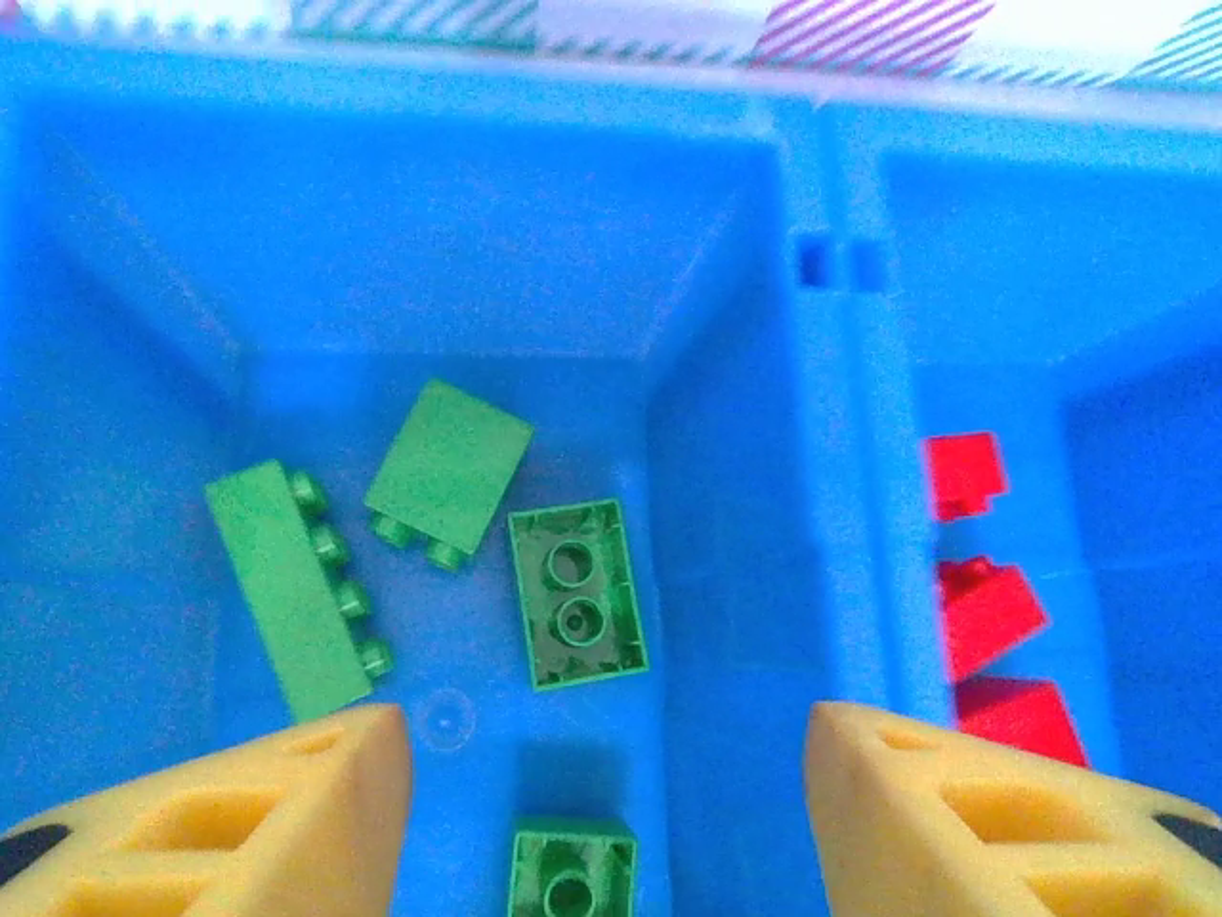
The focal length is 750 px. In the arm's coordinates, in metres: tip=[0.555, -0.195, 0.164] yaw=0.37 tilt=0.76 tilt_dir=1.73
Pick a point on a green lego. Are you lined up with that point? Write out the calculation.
Green lego: at (291, 554)
Where the gripper would land if it went straight down: (517, 710)
Gap right in the image ~ -0.059 m
Gap up in the image ~ 0.038 m
Image right, in the arm's axes = (cos(yaw), sin(yaw)) = (cos(0.37), sin(0.37)) = (0.932, 0.362)
Image up, in the arm's axes = (-sin(yaw), cos(yaw)) = (-0.362, 0.932)
Move = gap right * image right + gap up * image up = -0.059 * (0.932, 0.362) + 0.038 * (-0.362, 0.932) = (-0.069, 0.014) m
New position = tip + move = (0.555, -0.195) + (-0.069, 0.014) = (0.486, -0.181) m
Distance to move = sqrt((-0.069)**2 + 0.014**2) = 0.070 m
Lined up (within 0.02 m)? 0.070 >= 0.02, so no
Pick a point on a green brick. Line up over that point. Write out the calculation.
Green brick: at (569, 549)
Where the gripper would land if it went straight down: (517, 710)
Gap right in the image ~ 0.012 m
Gap up in the image ~ 0.044 m
Image right, in the arm's axes = (cos(yaw), sin(yaw)) = (cos(0.37), sin(0.37)) = (0.932, 0.362)
Image up, in the arm's axes = (-sin(yaw), cos(yaw)) = (-0.362, 0.932)
Move = gap right * image right + gap up * image up = 0.012 * (0.932, 0.362) + 0.044 * (-0.362, 0.932) = (-0.005, 0.045) m
New position = tip + move = (0.555, -0.195) + (-0.005, 0.045) = (0.550, -0.150) m
Distance to move = sqrt((-0.005)**2 + 0.045**2) = 0.045 m
Already lined up (within 0.02 m)? 0.045 >= 0.02, so no
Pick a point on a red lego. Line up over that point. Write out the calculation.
Red lego: at (965, 463)
Where the gripper would land if it went straight down: (517, 710)
Gap right in the image ~ 0.127 m
Gap up in the image ~ 0.069 m
Image right, in the arm's axes = (cos(yaw), sin(yaw)) = (cos(0.37), sin(0.37)) = (0.932, 0.362)
Image up, in the arm's axes = (-sin(yaw), cos(yaw)) = (-0.362, 0.932)
Move = gap right * image right + gap up * image up = 0.127 * (0.932, 0.362) + 0.069 * (-0.362, 0.932) = (0.093, 0.110) m
New position = tip + move = (0.555, -0.195) + (0.093, 0.110) = (0.648, -0.085) m
Distance to move = sqrt(0.093**2 + 0.110**2) = 0.144 m
Already lined up (within 0.02 m)? 0.144 >= 0.02, so no
